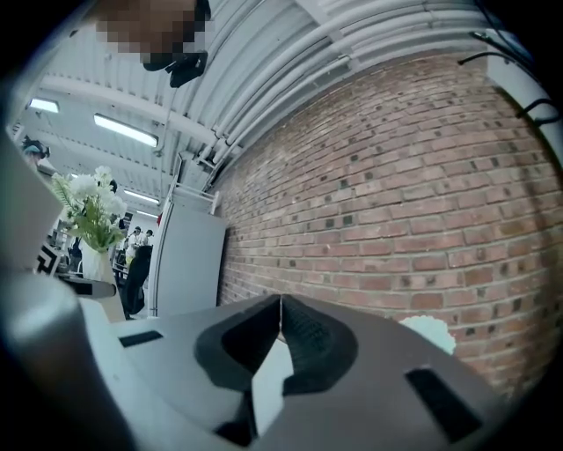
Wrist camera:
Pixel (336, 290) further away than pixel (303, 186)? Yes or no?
no
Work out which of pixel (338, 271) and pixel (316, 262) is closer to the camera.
pixel (338, 271)
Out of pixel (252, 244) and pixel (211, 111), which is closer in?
pixel (252, 244)
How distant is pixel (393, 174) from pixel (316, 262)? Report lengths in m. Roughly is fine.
0.47
